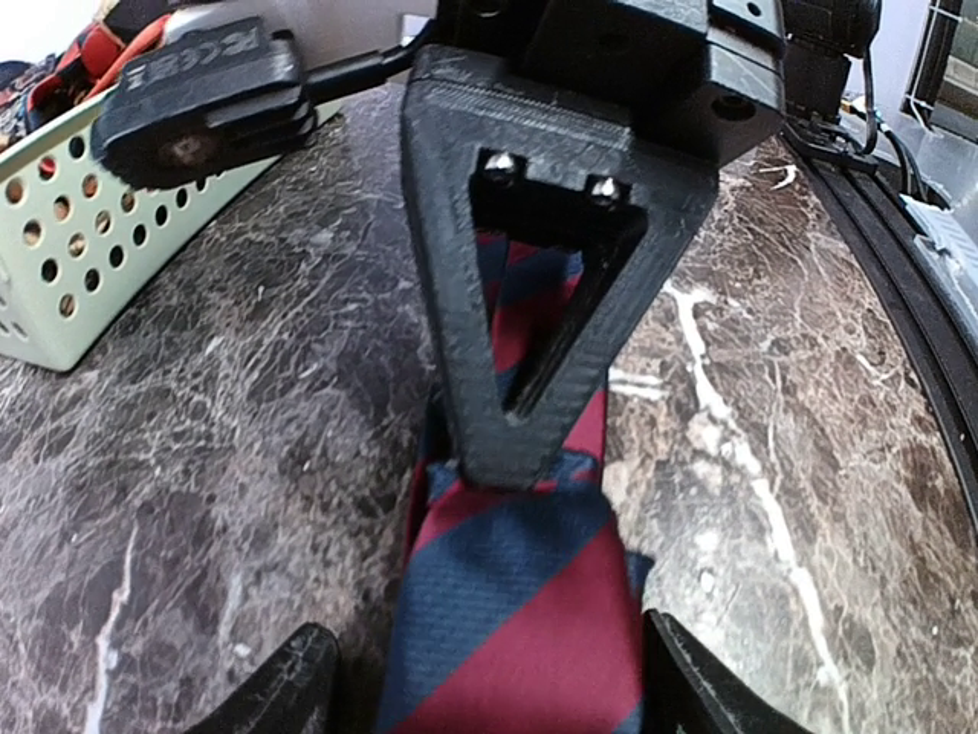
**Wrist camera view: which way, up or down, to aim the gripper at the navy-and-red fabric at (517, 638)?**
up

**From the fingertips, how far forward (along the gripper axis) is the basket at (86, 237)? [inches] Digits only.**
3.5

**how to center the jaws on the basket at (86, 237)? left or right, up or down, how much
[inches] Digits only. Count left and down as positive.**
5.6, -2.8

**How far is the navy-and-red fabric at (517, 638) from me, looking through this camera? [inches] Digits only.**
3.1

